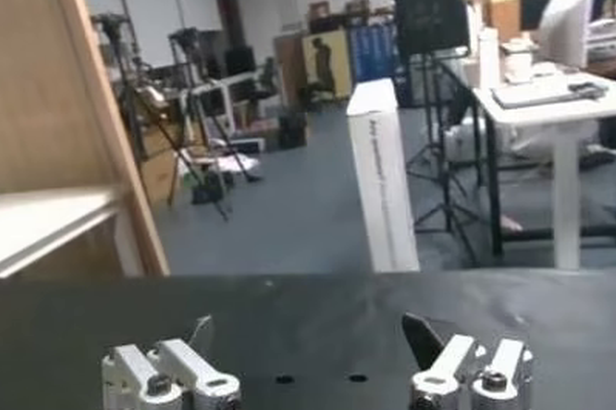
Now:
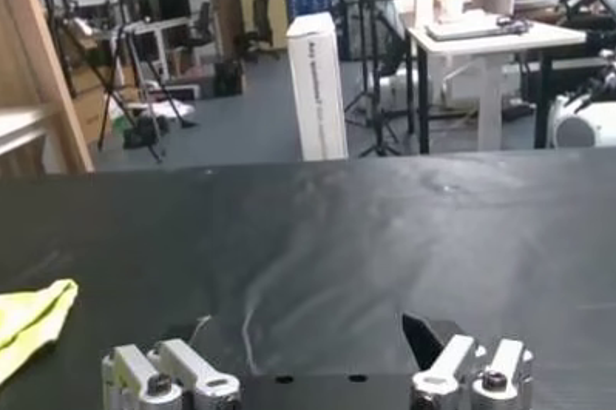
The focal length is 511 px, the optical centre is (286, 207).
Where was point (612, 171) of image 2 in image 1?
out of view
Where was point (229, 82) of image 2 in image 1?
[292, 134]
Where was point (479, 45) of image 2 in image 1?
[550, 114]
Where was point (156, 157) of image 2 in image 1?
[223, 214]
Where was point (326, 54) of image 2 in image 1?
[388, 132]
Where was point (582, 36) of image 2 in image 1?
out of view
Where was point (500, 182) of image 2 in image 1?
[580, 317]
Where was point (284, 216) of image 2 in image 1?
[346, 352]
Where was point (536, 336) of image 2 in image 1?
out of view
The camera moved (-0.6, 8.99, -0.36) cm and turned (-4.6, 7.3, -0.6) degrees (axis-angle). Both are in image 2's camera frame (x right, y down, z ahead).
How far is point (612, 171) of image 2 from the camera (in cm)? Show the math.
Same point in image 1: out of view, so can't triangulate
Depth by eye: about 49.6 cm
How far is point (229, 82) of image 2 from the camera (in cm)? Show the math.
Same point in image 1: (292, 134)
Lens distortion: small
Without the rotation = (292, 134) rotated by (4.6, -7.3, 0.6) degrees = (227, 91)
Shift in y = 91 - 82 = 9 px, too small to triangulate
Depth by eye: about 511.6 cm
